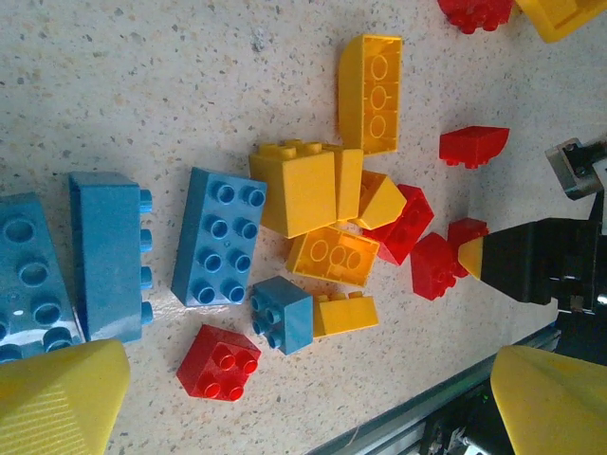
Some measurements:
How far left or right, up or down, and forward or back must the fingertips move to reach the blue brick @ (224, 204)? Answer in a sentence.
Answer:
Move 0.038 m left, 0.007 m up and 0.083 m forward.
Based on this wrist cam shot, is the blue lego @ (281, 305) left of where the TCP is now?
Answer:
yep
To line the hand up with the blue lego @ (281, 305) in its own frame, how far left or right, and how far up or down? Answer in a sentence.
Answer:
The sideways and vertical offset from the gripper's axis to the blue lego @ (281, 305) is 0.015 m left and 0.052 m down.
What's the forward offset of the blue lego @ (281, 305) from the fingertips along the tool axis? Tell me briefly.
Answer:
Approximately 0.087 m.
